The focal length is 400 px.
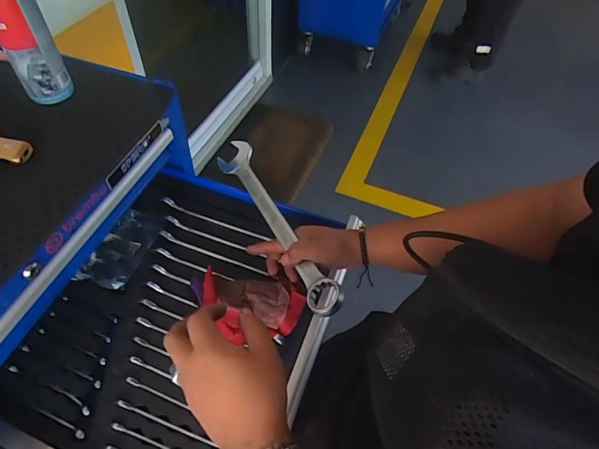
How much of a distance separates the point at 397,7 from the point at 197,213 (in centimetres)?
241.9

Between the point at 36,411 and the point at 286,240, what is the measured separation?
0.374 metres

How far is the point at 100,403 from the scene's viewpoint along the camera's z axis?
19.11 inches

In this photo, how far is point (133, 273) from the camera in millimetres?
588

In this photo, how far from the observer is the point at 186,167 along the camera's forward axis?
2.348ft

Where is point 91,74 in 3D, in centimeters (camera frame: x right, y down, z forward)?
(-32.7, -23.6, 61.0)

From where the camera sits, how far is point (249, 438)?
0.297m

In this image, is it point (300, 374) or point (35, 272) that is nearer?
point (35, 272)

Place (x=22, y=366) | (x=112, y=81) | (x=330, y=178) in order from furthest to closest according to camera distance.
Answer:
1. (x=330, y=178)
2. (x=112, y=81)
3. (x=22, y=366)

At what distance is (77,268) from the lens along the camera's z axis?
0.577m

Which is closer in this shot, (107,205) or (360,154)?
(107,205)

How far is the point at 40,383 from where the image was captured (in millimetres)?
491

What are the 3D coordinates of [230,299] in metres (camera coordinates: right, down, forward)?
(-0.092, 0.099, 0.525)

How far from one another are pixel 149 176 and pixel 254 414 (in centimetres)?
48.8

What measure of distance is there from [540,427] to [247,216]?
0.534 meters

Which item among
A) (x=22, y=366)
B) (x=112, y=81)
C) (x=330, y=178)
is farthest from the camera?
(x=330, y=178)

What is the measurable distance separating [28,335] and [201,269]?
0.246m

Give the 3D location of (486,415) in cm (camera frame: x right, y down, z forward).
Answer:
(8.1, 8.4, 17.9)

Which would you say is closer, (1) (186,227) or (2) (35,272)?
(2) (35,272)

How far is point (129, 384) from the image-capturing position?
1.629 ft

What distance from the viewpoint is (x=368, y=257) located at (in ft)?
1.780

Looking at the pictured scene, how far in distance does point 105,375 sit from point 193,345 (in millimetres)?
246

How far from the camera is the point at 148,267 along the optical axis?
0.591 metres
